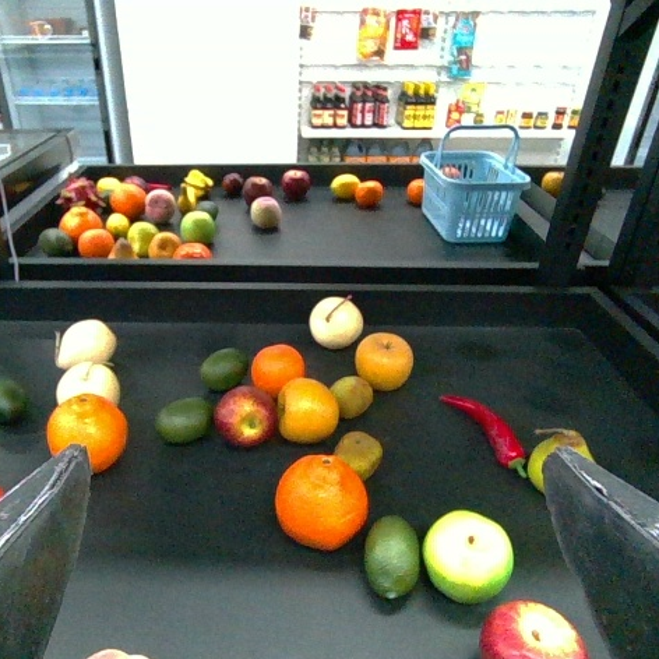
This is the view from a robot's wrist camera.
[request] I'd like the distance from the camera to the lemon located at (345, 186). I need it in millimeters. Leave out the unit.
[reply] 1725
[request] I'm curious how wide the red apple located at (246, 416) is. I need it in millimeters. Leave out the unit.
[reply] 82
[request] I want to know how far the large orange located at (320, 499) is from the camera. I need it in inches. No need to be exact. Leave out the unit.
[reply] 22
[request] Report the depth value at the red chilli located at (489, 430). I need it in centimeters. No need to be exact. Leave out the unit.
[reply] 75
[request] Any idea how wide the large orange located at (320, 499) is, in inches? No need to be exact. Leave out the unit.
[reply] 4
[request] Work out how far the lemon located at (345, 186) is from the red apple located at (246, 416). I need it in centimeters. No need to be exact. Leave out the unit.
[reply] 120
